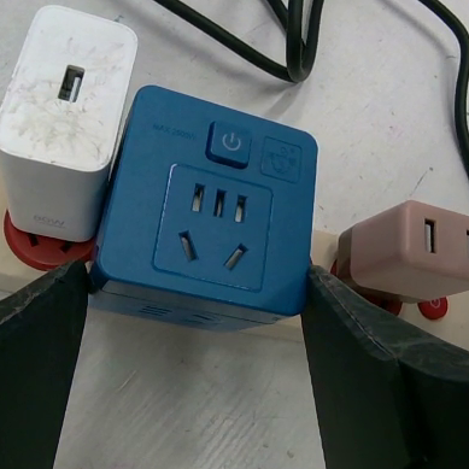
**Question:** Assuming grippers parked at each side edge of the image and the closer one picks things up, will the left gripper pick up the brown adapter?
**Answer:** No

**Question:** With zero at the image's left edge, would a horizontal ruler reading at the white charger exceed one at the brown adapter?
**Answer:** No

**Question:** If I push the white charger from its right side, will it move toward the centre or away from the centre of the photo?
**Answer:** Away from the centre

